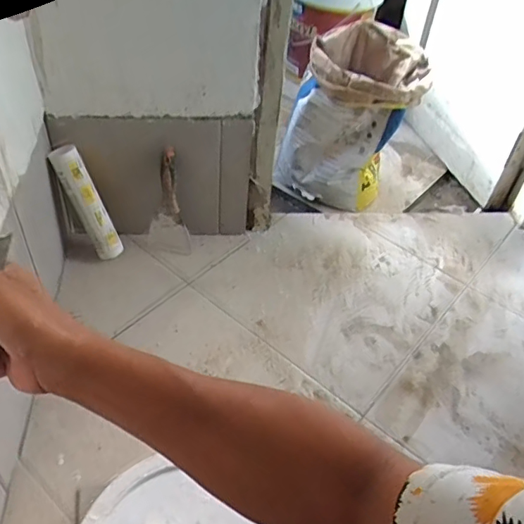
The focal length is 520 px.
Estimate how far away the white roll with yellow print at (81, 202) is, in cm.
95.3
